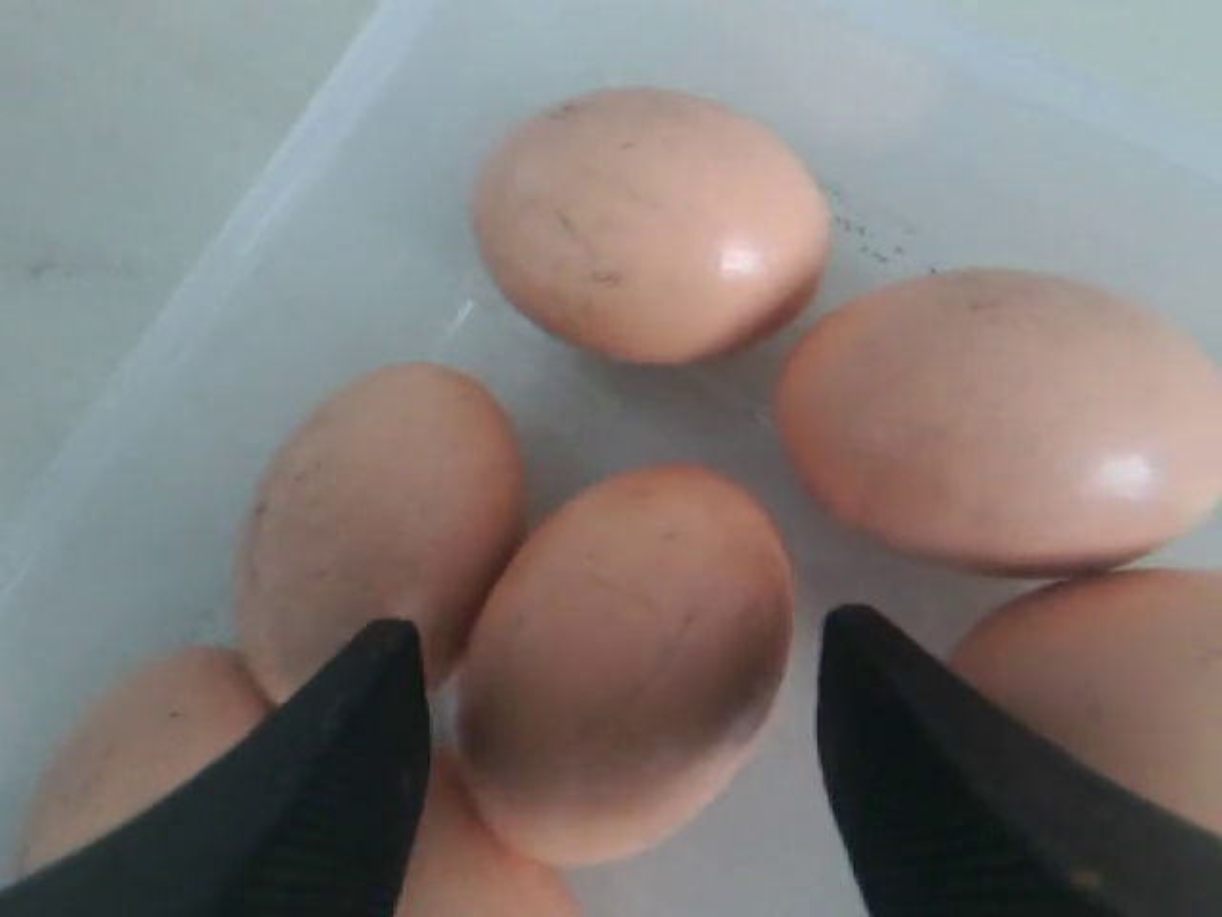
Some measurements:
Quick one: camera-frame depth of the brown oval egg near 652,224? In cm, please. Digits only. 13.5
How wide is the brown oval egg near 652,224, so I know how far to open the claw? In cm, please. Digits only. 5.6
